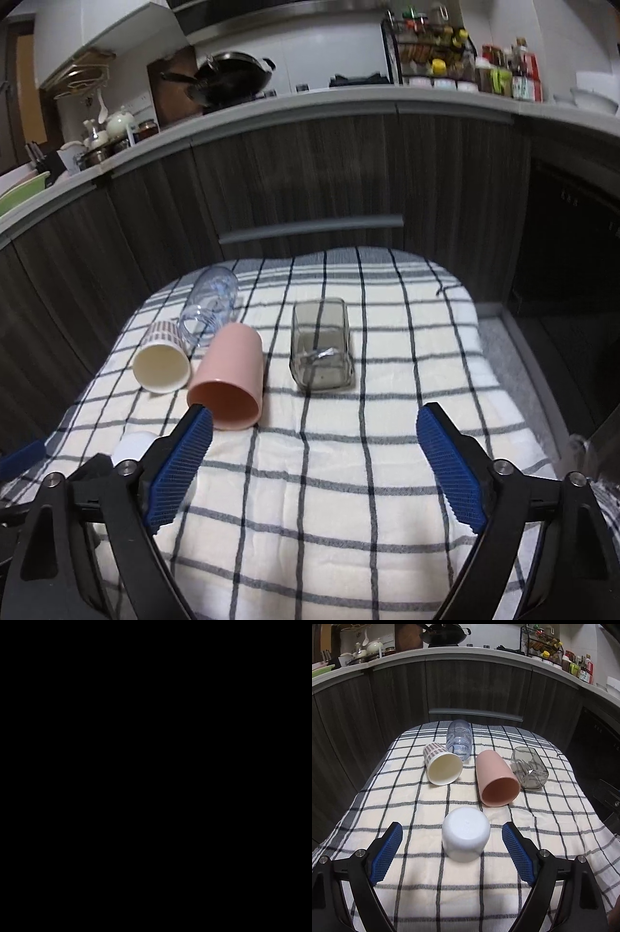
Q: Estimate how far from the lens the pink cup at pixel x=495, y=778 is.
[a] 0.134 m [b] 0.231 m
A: [b] 0.231 m
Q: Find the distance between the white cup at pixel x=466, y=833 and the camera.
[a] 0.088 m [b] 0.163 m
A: [b] 0.163 m
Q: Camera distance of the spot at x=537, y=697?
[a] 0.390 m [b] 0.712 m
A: [b] 0.712 m
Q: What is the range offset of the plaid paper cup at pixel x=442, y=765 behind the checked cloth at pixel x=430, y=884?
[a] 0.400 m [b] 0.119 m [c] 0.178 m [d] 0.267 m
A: [b] 0.119 m
